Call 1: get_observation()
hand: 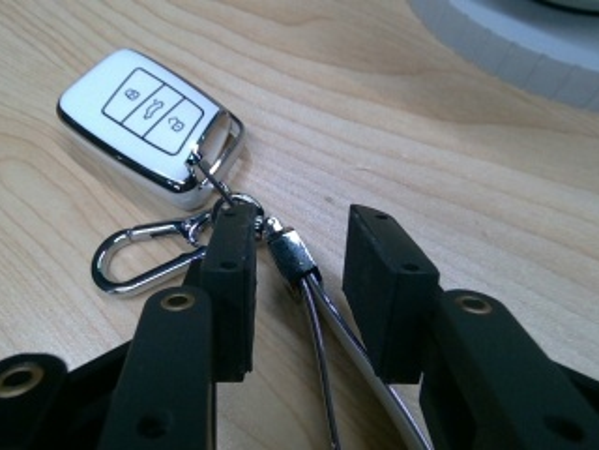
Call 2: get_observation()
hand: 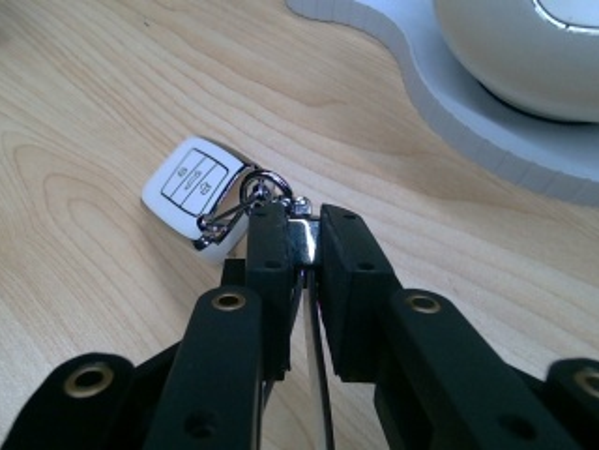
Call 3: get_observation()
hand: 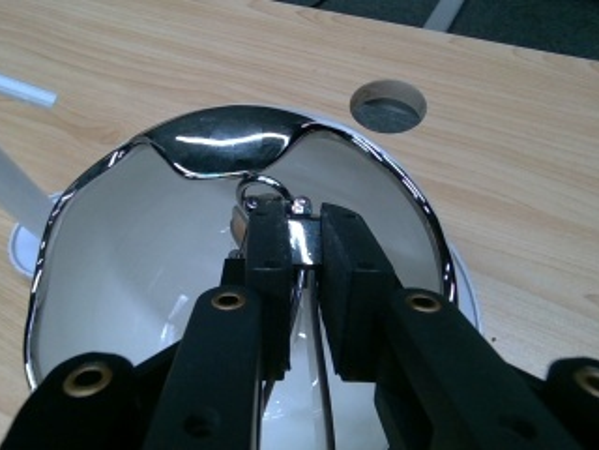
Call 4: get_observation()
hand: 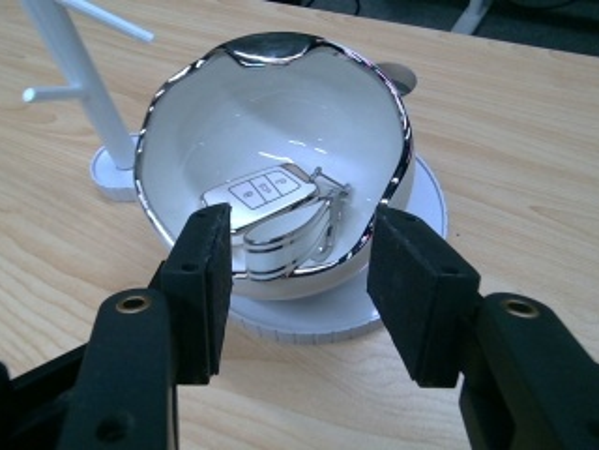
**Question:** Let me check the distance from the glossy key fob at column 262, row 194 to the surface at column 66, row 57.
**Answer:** 5.3 inches

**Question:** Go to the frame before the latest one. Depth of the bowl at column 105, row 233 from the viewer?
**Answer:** 5.6 inches

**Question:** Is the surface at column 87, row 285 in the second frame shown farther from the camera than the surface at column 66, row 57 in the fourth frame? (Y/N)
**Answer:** N

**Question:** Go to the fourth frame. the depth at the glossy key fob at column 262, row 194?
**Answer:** 9.4 inches

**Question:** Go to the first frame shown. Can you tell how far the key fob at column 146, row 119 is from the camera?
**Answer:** 4.8 inches

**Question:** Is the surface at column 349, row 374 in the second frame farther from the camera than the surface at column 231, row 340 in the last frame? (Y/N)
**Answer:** N

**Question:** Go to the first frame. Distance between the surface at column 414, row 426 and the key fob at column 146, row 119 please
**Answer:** 4.3 inches

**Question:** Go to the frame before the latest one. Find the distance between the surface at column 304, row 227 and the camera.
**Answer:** 4.6 inches

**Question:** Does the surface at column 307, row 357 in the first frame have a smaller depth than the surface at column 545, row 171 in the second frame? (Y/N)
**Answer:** Y

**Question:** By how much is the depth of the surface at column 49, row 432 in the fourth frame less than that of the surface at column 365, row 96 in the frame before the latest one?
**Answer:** 9.3 inches

